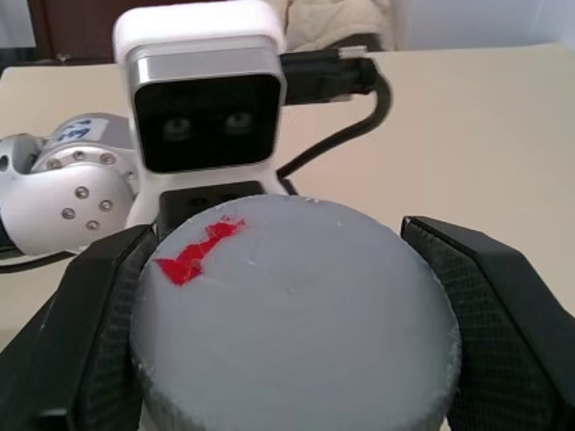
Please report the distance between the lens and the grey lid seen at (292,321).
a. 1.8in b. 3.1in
b
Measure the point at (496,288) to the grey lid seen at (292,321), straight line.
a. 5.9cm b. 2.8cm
b
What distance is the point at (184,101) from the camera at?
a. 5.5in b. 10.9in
a
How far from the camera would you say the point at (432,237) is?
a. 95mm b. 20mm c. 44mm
a
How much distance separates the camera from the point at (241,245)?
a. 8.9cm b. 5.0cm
a
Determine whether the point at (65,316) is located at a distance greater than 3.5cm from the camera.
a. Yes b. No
a
